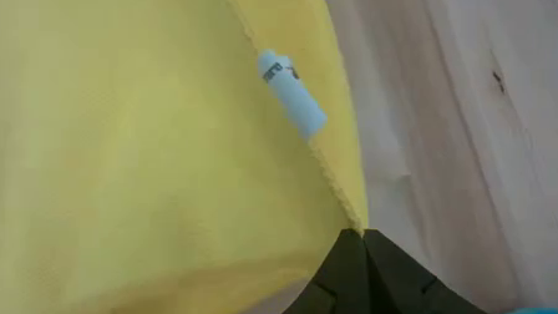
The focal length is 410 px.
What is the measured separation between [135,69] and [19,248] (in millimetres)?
80

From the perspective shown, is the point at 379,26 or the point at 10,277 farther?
the point at 379,26

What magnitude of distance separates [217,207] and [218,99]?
0.143 feet

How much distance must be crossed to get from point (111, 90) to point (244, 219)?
73 mm

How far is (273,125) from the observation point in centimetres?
16.4

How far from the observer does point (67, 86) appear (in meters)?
0.17

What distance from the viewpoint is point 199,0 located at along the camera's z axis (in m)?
0.17

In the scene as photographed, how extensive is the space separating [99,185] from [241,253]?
0.06m

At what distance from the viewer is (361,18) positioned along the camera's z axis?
0.18 meters

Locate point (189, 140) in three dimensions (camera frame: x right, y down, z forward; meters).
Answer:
(-0.035, -0.007, 0.167)

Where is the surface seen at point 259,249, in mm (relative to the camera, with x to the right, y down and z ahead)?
(-7, 37, 161)

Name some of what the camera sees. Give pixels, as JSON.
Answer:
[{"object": "little white tag", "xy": [290, 91]}]

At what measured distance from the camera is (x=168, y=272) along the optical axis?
160 millimetres

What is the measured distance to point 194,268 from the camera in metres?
0.16

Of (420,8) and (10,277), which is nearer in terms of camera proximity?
(10,277)

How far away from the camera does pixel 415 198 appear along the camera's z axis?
0.575ft

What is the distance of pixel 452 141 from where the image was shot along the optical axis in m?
0.18
